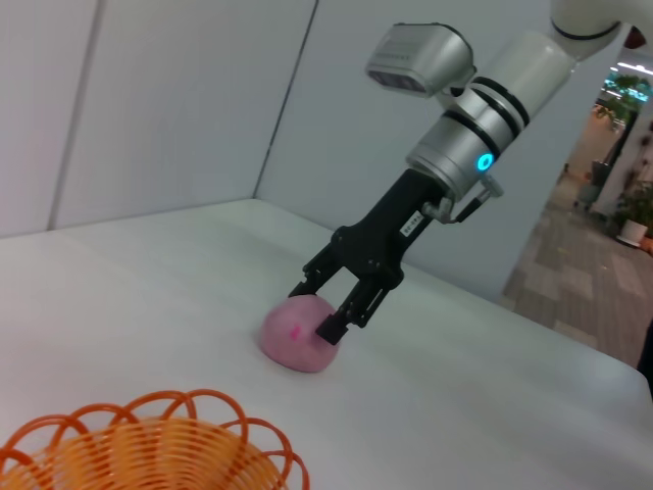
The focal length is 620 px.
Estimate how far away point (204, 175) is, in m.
0.773
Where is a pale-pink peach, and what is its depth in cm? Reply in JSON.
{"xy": [290, 343], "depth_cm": 47.3}
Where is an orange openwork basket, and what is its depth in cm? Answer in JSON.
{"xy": [143, 449], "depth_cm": 31.3}
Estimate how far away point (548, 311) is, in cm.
296.8
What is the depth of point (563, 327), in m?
2.837
